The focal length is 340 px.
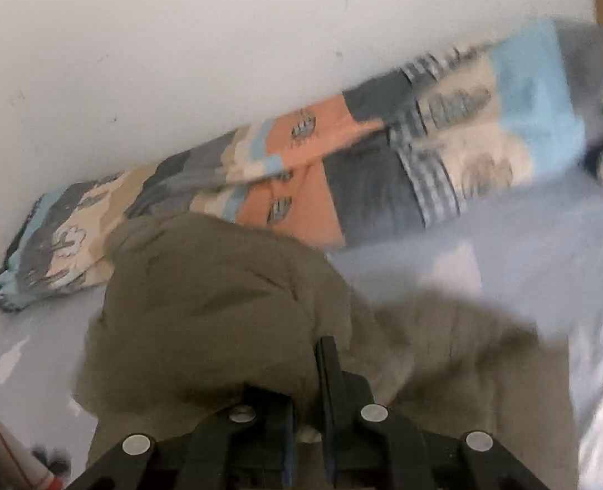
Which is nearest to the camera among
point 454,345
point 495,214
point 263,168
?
point 454,345

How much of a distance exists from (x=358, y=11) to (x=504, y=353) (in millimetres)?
829

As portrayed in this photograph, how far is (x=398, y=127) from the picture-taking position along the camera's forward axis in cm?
53.8

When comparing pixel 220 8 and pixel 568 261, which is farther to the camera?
pixel 220 8

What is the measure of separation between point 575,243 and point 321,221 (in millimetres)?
378

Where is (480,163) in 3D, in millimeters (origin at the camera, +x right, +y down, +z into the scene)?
(255, -117, 429)

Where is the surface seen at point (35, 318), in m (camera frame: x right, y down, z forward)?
(-0.693, 0.185, 0.677)

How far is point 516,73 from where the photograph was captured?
0.398m

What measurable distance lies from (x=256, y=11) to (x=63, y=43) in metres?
0.658

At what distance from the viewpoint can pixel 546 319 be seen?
0.309 m

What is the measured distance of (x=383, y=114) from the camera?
1.783 ft

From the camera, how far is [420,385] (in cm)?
25.5

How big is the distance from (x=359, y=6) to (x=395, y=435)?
0.914 meters

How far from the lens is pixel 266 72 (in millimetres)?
840

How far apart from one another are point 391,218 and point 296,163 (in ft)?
0.627

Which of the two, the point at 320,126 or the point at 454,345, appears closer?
the point at 454,345

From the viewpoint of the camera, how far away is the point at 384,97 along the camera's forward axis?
1.821ft

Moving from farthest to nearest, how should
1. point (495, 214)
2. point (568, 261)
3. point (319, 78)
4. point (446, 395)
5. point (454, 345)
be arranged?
point (319, 78) → point (495, 214) → point (568, 261) → point (454, 345) → point (446, 395)

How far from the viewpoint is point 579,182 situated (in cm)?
43.6

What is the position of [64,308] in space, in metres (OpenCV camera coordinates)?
(-0.562, 0.147, 0.659)

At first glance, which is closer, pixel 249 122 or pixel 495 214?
pixel 495 214

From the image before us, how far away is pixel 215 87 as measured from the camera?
0.874 metres

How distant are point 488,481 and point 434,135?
0.512 metres
